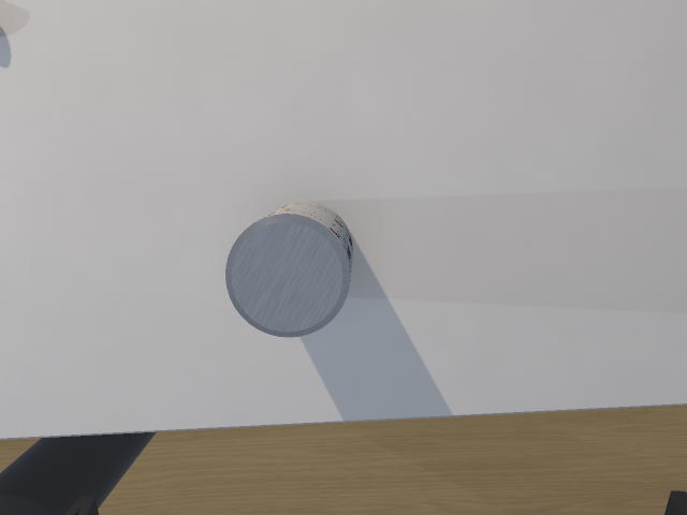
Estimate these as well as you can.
- From this vantage point, how far off is the can at column 291, row 269?
- 35.1 centimetres, roughly.
- How far away does point column 248, row 178 sit from the point where this was shot?
- It's about 46.7 centimetres away.
- need distance point column 248, row 178 to the can at column 291, row 269
- The distance is about 13.6 centimetres.
- ok so point column 163, row 508 and point column 583, row 56, which one is further away from the camera in this shot
- It's point column 163, row 508.
- how far is point column 132, row 14 from point column 231, row 514 in real life
- 112.5 centimetres
- Let me know the depth of point column 659, row 194.
- About 46.1 centimetres.
- I'm trying to tell which is farther from the camera, point column 541, row 143 or point column 231, row 514.
- Point column 231, row 514.
- Under 100 centimetres from the camera, point column 132, row 14? Answer yes or no.
- yes
